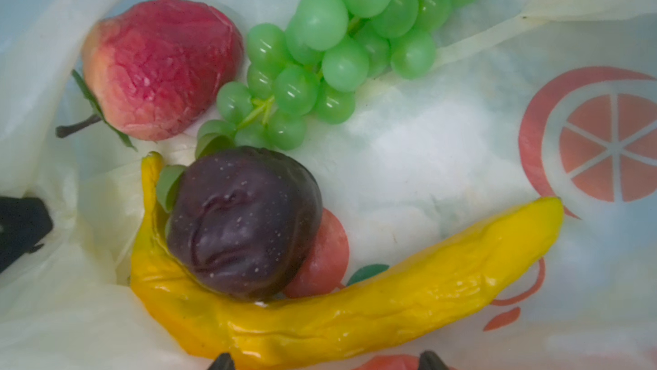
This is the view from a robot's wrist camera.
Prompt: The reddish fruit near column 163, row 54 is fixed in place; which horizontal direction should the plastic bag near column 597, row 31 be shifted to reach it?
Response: Left.

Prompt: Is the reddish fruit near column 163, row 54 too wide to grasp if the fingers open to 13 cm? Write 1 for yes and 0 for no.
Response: 0

